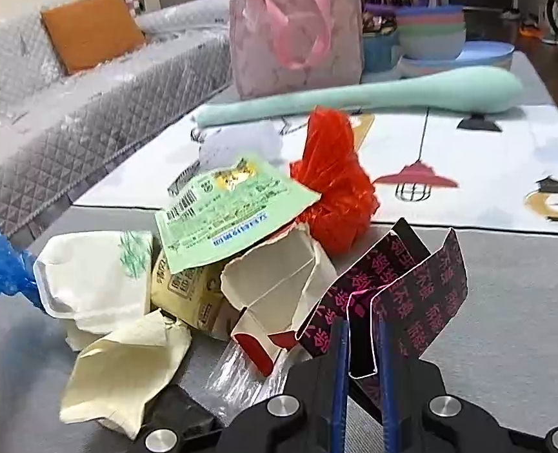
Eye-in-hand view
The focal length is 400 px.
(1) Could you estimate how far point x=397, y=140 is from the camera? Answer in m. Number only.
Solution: 0.434
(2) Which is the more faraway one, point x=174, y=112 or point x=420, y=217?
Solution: point x=174, y=112
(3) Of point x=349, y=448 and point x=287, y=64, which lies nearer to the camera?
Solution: point x=349, y=448
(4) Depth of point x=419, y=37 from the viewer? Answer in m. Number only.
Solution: 0.566
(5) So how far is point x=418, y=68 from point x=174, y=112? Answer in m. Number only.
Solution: 1.077
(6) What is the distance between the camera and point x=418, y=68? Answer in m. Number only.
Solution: 0.557
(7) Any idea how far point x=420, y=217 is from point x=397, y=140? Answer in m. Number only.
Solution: 0.156
